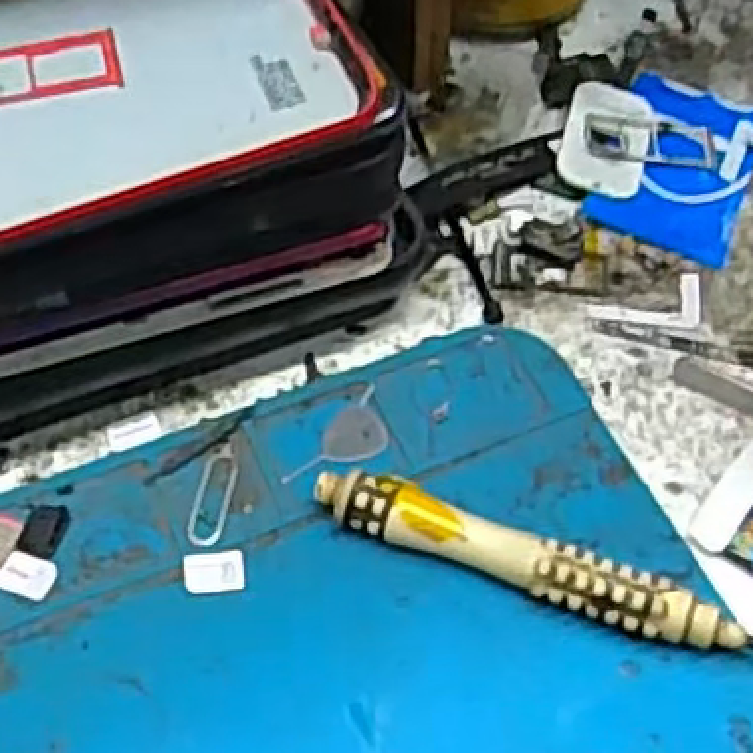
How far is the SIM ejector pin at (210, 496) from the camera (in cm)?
28.5
